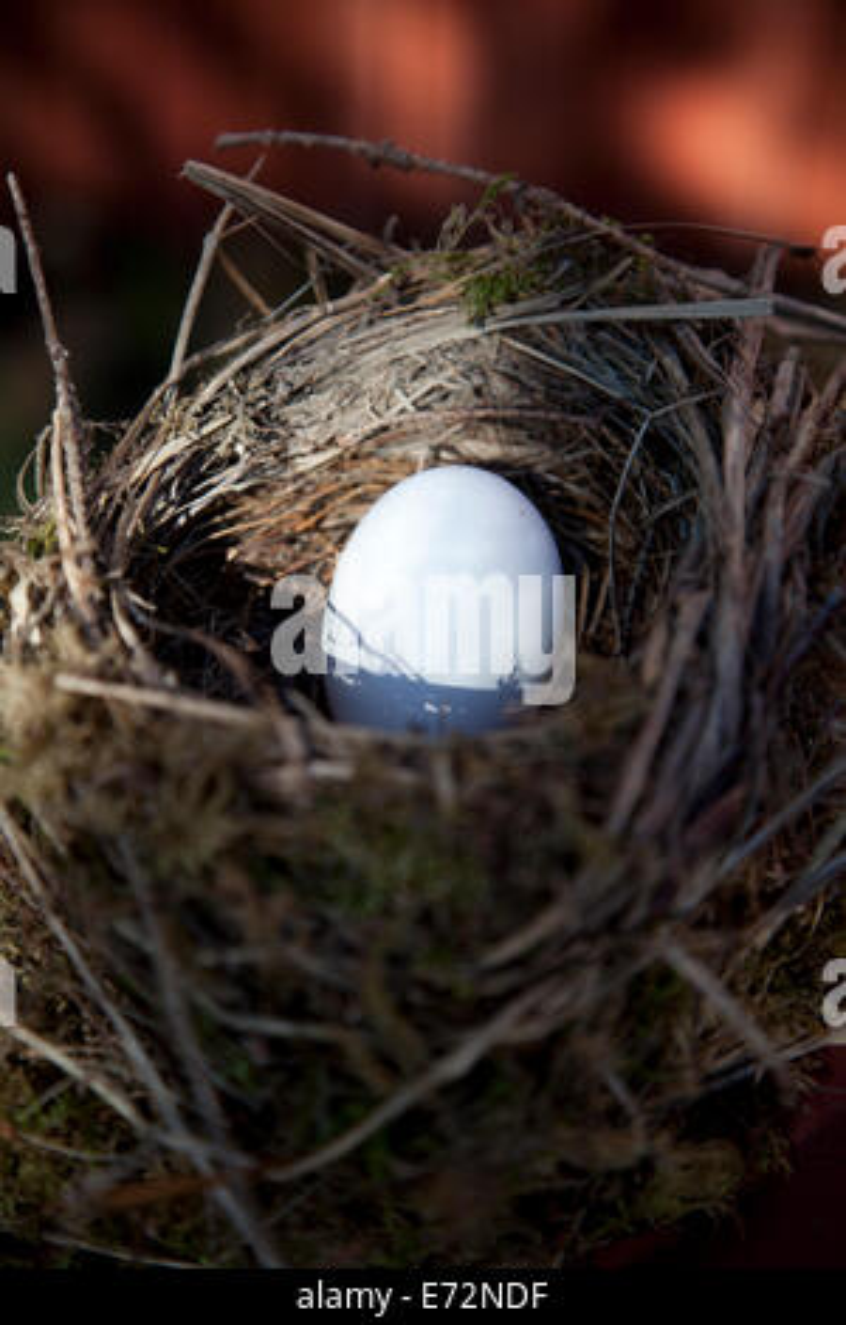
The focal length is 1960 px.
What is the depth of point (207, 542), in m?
0.302
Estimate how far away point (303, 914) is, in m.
0.224
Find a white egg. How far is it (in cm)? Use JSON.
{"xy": [441, 604], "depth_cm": 27.3}
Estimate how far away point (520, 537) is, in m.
0.278
